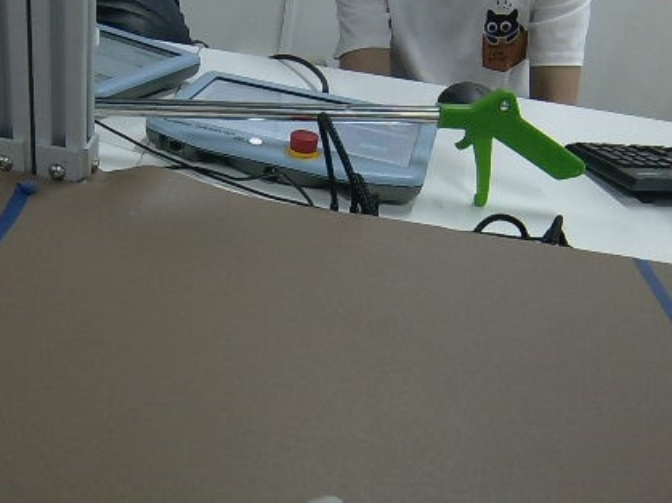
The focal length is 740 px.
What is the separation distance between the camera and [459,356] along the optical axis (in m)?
0.39

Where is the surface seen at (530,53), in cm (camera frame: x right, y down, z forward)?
(34.5, -35.3, 138.5)

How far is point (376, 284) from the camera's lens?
1.420 ft

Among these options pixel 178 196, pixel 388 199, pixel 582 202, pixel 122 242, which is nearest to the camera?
pixel 122 242

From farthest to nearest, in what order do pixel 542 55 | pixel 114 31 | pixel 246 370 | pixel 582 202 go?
pixel 542 55 > pixel 114 31 > pixel 582 202 > pixel 246 370

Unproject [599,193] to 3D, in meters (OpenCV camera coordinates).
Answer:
(0.304, -0.067, 0.896)

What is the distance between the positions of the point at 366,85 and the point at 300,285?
73.7 centimetres

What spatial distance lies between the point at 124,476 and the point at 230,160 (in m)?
0.53

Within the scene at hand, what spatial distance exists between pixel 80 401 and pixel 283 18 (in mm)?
2147

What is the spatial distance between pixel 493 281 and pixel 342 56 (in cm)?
99.9

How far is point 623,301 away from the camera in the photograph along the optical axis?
1.549 ft

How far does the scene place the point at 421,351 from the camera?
385 mm

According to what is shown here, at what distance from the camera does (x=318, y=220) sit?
0.49 meters

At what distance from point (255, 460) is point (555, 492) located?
12.8cm

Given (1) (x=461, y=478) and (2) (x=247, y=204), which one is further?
(2) (x=247, y=204)

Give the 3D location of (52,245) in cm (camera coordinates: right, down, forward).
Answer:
(-15.7, -0.3, 40.0)

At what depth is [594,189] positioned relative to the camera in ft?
2.96

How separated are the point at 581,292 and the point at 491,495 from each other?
201mm

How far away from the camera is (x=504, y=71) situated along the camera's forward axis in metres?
1.40

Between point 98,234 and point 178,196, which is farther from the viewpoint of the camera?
point 178,196

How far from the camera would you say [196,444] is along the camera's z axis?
0.973ft

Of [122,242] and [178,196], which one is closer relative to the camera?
[122,242]

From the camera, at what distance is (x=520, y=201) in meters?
0.84
